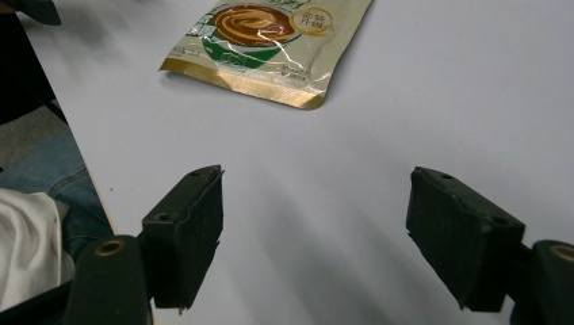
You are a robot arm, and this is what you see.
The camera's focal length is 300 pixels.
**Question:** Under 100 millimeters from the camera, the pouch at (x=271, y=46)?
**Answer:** nope

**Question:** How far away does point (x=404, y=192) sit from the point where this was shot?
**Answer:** around 133 millimeters

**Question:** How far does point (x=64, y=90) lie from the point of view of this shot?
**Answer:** around 240 millimeters

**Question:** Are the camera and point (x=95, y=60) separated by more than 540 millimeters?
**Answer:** nope

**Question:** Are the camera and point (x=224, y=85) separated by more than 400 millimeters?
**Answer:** nope

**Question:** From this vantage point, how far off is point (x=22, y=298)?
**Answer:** around 229 millimeters

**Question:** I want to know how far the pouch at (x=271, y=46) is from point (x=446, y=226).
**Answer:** around 146 millimeters

